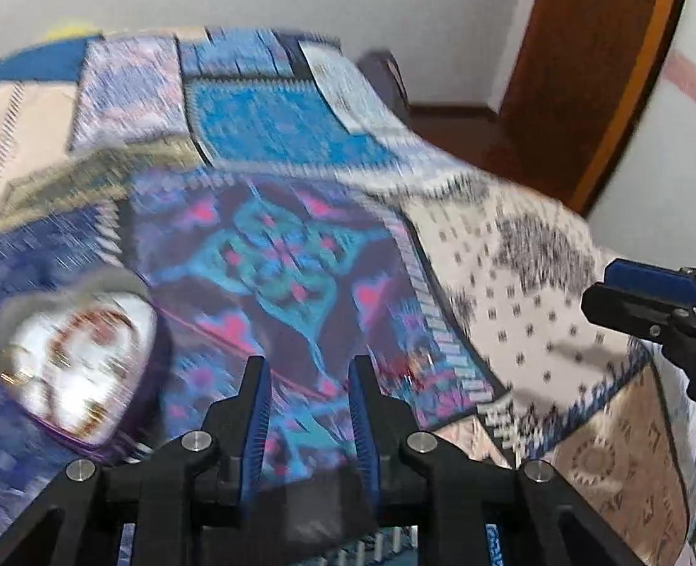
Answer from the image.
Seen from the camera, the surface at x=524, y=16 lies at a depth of 154.9 cm.
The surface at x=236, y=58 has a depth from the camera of 56.3 cm.
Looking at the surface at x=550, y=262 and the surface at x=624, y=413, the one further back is the surface at x=550, y=262.
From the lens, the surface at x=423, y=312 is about 26.5 cm away.
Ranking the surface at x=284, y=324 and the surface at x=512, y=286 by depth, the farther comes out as the surface at x=512, y=286.
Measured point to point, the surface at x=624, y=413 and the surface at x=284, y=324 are 22.4 cm apart.
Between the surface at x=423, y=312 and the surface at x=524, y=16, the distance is 212.9 cm.
